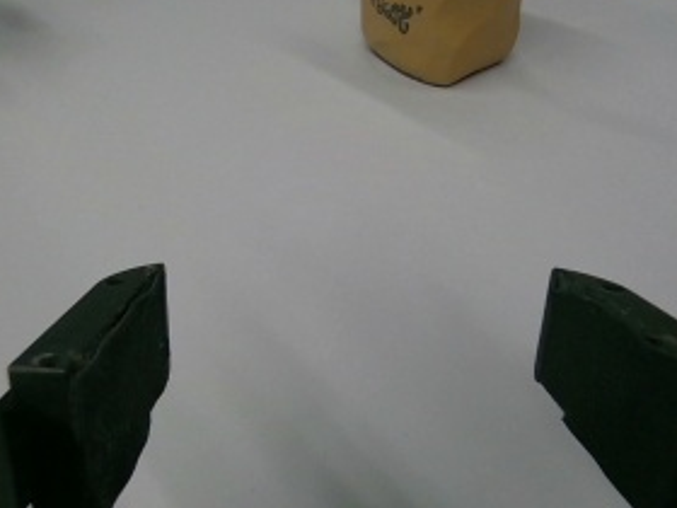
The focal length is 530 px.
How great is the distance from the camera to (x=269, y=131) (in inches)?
10.16

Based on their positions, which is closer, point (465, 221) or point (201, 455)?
point (201, 455)

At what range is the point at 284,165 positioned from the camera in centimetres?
24.0

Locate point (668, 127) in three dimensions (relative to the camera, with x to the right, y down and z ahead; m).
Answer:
(0.146, -0.056, 0.244)

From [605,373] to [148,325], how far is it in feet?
0.238

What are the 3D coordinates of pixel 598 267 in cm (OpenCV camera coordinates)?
(9.1, 0.5, 19.2)

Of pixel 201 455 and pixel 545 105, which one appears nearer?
pixel 201 455

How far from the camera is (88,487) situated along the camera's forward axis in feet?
0.212

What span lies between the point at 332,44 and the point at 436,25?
8.1cm

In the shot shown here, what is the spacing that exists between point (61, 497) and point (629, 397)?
80 millimetres

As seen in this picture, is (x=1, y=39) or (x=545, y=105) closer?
(x=545, y=105)

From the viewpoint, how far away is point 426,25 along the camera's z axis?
0.832 ft

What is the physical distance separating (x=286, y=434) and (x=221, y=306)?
2.15 inches

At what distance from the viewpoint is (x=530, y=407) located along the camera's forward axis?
15.9 centimetres

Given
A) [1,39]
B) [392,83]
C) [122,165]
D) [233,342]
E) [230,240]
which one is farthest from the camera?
[1,39]

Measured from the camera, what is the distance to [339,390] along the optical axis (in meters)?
0.165

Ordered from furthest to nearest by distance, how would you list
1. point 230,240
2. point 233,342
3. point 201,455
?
point 230,240
point 233,342
point 201,455

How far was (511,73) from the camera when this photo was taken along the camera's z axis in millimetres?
281

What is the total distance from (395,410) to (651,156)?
0.161 meters

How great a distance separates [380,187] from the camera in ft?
0.744

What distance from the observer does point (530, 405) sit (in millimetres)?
159

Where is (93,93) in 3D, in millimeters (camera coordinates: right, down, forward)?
(-142, -93, 294)
